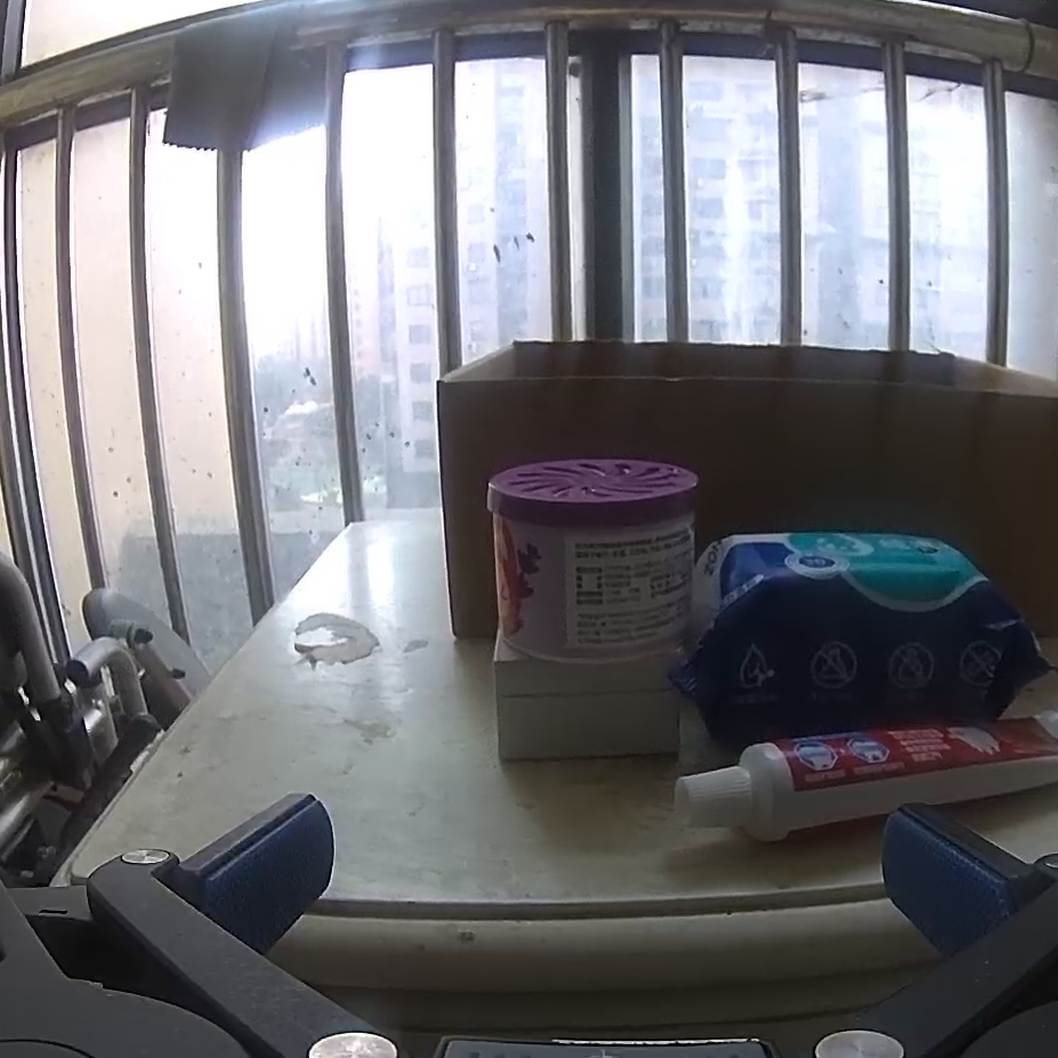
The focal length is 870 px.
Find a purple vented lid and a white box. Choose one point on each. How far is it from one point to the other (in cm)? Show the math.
Purple vented lid: at (570, 491), depth ≈ 25.5 cm
White box: at (620, 708), depth ≈ 26.7 cm
Gap across the image ≈ 6.7 cm
Depth gap = 26.7 − 25.5 = 1.2 cm
Straight-line distance = √(gap across the image² + depth gap²) = √(6.7² + 1.2²) = 6.8 cm
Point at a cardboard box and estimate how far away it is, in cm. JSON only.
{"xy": [988, 460], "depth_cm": 34.2}
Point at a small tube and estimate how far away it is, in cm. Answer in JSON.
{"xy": [778, 790], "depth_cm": 22.0}
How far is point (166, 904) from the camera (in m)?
0.080
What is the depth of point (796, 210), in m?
0.861
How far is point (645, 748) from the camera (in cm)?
27.3
